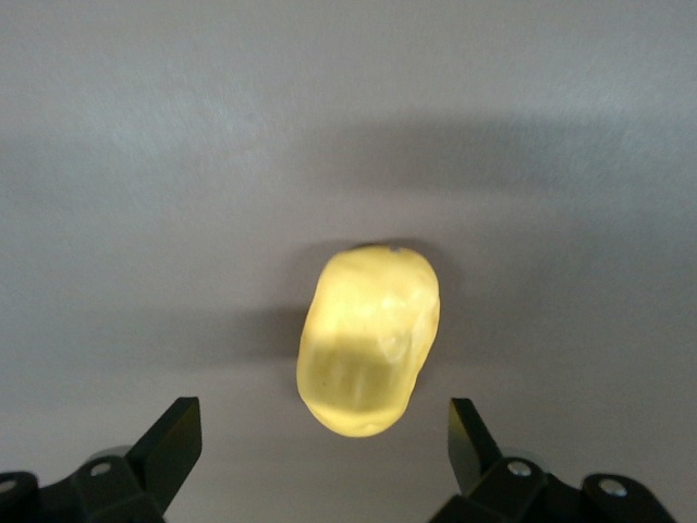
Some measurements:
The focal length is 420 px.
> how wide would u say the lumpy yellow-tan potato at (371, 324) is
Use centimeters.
I'd say 5.5cm.
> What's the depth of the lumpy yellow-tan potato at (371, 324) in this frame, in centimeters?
Around 17.4cm.
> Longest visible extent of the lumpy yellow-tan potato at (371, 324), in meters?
Probably 0.087m.
